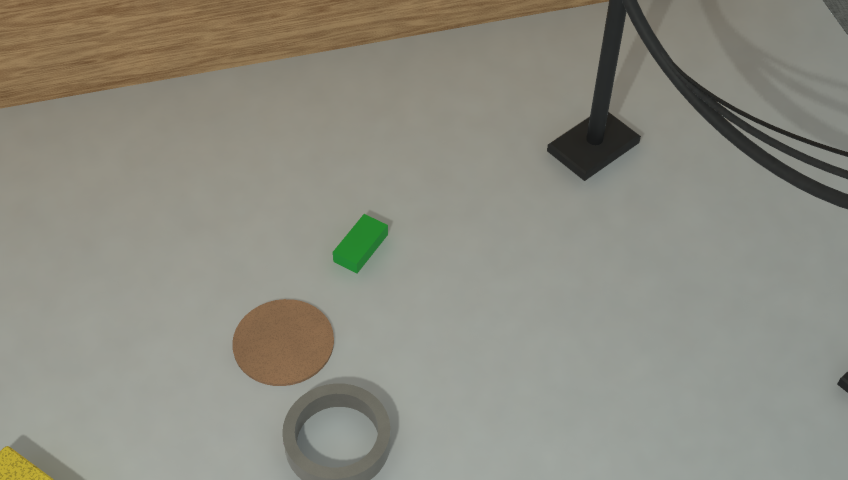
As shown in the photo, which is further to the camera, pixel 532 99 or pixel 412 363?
pixel 532 99

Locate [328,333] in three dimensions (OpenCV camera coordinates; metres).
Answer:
(-0.094, 0.092, 1.163)

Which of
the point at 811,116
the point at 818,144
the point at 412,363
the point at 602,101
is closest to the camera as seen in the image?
the point at 818,144

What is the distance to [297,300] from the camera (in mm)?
1187

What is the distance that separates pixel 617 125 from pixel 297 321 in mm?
431

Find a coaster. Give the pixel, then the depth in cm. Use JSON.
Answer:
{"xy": [283, 342], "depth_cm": 115.6}

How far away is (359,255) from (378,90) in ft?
0.842

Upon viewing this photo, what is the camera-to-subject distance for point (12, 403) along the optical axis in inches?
43.95

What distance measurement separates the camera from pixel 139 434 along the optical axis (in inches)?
43.18

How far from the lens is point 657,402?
3.679ft

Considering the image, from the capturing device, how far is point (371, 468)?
3.462 ft

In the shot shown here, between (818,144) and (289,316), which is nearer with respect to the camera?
(818,144)

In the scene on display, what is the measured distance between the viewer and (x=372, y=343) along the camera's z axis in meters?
1.161

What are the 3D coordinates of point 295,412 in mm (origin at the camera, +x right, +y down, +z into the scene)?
(-118, 159, 1085)

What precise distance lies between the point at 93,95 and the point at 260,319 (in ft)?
1.267

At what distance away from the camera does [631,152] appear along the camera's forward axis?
132.0cm

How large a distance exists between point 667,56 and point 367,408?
1.459 ft

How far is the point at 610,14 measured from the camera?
1.162 metres
